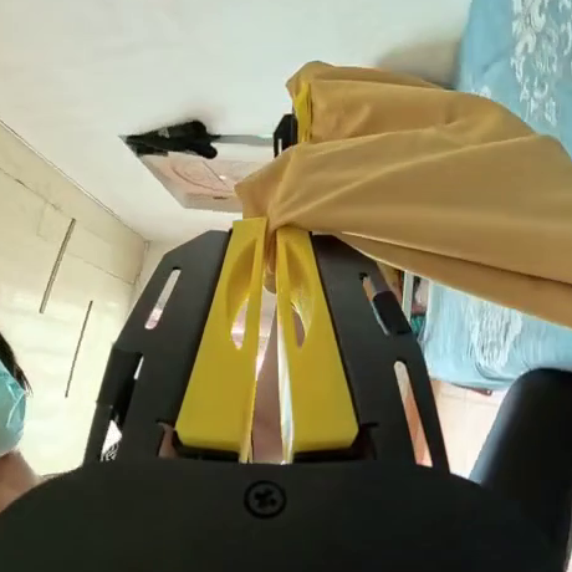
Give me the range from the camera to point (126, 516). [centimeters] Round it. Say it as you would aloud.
five centimetres
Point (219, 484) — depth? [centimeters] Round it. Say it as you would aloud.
five centimetres
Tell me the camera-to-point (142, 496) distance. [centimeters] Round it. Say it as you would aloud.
five centimetres
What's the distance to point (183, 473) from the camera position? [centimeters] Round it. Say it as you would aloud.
five centimetres
